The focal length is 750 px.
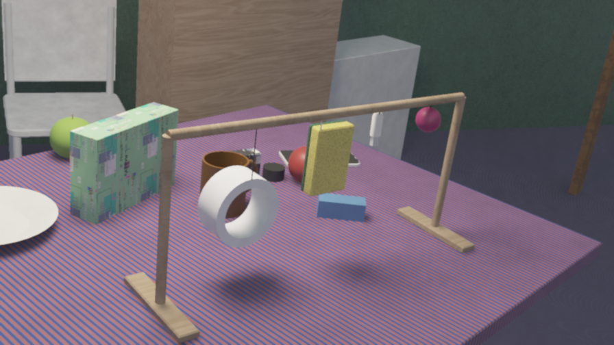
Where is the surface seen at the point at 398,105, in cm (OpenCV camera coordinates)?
(13.7, -10.1, 111.8)

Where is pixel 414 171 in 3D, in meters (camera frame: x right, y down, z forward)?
(0.226, -0.002, 1.561)

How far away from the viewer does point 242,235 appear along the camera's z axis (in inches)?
41.16

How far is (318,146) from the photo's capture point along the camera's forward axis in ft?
3.466

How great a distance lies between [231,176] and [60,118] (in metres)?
1.932

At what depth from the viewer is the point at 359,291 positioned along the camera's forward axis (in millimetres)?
1095

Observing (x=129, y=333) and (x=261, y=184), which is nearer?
(x=129, y=333)

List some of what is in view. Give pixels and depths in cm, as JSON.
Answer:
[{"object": "plug", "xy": [375, 129], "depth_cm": 111.6}, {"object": "ball", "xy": [428, 119], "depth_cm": 116.5}, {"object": "box", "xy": [118, 161], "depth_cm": 119.3}, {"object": "block", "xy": [341, 207], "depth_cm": 129.9}]

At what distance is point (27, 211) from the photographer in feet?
3.892

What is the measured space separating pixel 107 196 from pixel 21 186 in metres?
0.194

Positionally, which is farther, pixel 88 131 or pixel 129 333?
pixel 88 131

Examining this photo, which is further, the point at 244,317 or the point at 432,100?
the point at 432,100

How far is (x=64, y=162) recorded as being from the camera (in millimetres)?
1394

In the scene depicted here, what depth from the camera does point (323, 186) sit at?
109.3 cm

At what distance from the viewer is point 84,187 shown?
1.174 metres

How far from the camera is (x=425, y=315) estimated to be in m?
1.057

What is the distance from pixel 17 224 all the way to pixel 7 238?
0.047 meters

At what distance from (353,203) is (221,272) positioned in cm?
30.2
